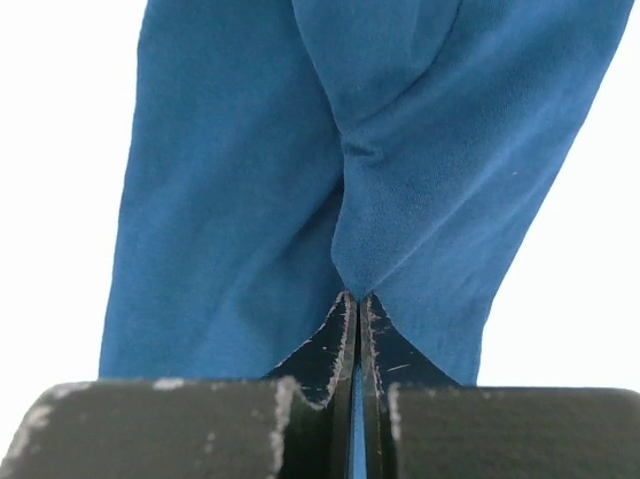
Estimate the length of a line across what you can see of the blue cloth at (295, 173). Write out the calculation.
Real size ~ 17.7 cm
Edge pixels: (126, 170), (554, 178)
Apparent size = sqrt((554 - 126)**2 + (178 - 170)**2) = 428 px
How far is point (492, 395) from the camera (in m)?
0.033
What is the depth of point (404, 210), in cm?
15.9
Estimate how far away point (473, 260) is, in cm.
19.2
